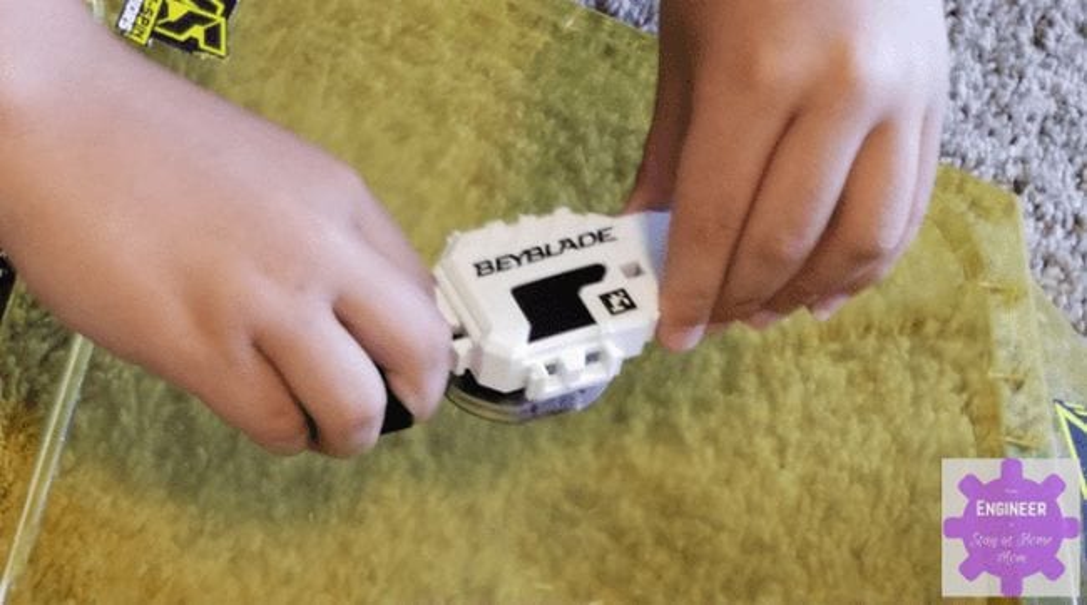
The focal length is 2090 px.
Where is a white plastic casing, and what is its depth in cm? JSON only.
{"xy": [532, 276], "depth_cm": 61.1}
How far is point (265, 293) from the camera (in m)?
0.564
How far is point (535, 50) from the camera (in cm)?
76.9
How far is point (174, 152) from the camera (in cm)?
57.4
